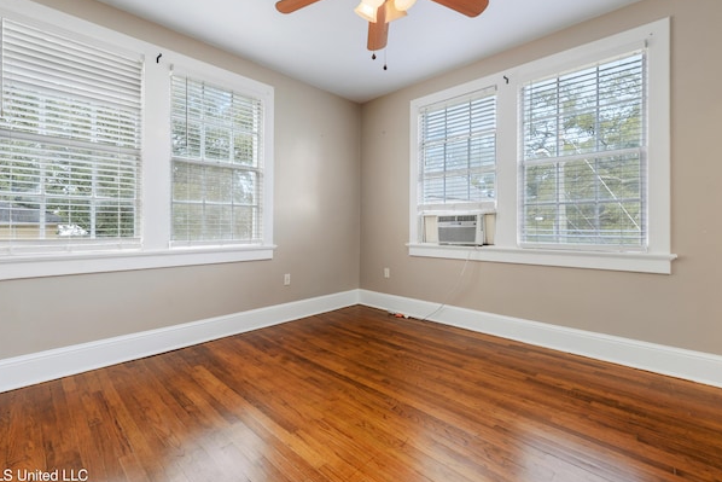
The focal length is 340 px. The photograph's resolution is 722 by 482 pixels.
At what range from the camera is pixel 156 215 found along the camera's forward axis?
109 inches

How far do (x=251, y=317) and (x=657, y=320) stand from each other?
132 inches

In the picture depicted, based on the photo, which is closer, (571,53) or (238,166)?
(571,53)

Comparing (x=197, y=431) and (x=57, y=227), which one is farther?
(x=57, y=227)

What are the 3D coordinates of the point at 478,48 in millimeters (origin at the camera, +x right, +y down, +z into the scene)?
(1070, -1739, 3035)

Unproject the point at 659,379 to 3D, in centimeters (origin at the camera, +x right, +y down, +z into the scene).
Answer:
(202, 94, 223)

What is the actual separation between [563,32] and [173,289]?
152 inches

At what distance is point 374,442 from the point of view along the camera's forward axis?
1.61m

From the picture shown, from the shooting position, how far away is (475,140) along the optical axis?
10.8ft

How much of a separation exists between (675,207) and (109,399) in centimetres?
385

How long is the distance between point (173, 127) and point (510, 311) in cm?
336

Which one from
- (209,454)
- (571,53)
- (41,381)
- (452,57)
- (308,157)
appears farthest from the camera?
(308,157)

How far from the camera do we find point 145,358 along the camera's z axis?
2.66 m

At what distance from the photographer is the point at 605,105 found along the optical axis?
2536 millimetres

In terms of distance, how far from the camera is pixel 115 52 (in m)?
2.55

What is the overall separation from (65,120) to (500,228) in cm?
350

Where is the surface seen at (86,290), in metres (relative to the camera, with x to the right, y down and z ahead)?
(-1.96, 0.35, 2.46)

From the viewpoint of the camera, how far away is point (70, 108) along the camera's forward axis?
2398 millimetres

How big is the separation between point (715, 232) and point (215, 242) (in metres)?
3.78

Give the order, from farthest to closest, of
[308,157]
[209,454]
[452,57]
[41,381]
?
1. [308,157]
2. [452,57]
3. [41,381]
4. [209,454]

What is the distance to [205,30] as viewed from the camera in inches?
111

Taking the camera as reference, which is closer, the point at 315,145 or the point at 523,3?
the point at 523,3

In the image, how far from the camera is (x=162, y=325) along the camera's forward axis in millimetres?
2811
